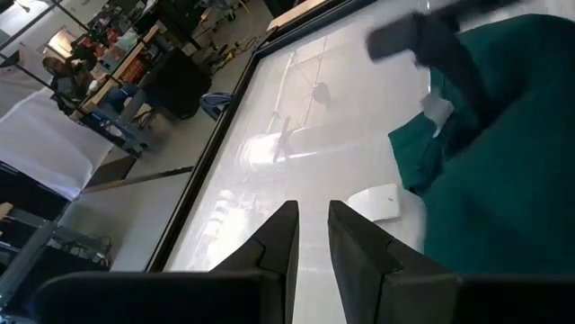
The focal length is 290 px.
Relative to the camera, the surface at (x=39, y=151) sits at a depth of 362.4 cm.
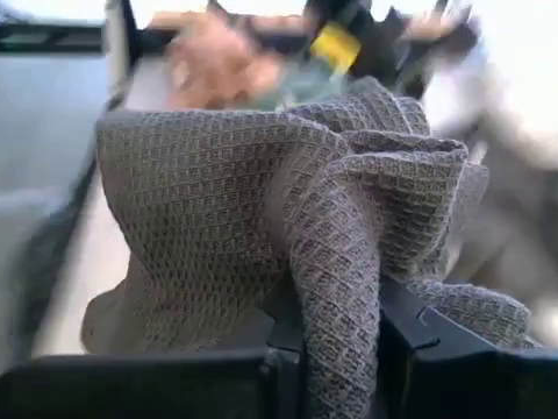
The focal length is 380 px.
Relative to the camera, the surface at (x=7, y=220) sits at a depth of 45.5 cm.
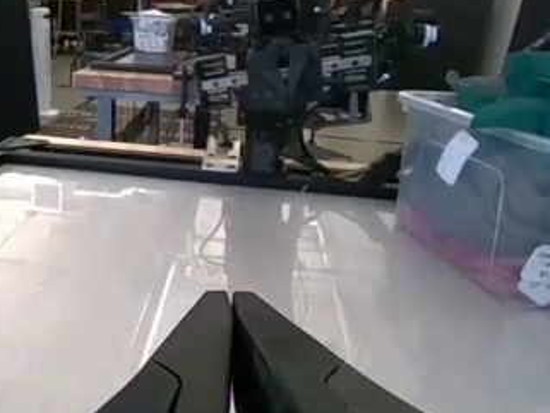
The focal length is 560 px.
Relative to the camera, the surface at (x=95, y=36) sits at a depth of 448.6 cm.
